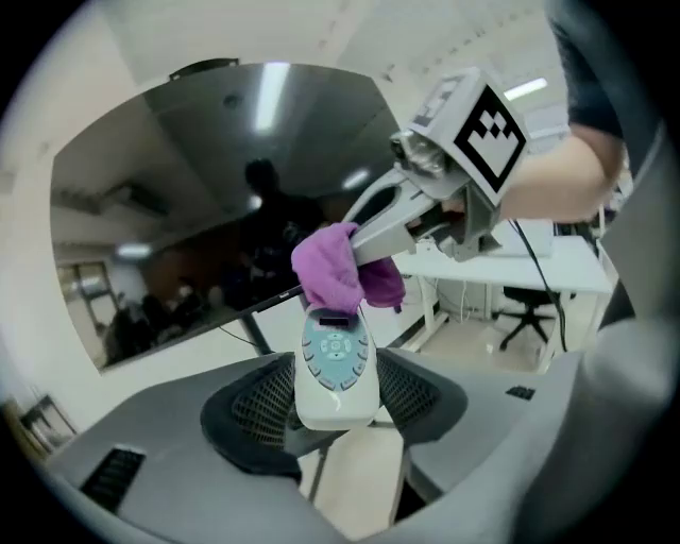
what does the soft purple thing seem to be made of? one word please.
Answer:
fabric
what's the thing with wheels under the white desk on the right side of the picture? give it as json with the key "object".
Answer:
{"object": "office chair"}
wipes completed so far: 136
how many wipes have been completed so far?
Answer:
136 wipes have been completed so far.
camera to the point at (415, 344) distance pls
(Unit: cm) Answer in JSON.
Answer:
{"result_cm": 119.4}
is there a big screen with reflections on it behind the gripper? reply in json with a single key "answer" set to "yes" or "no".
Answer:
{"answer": "yes"}
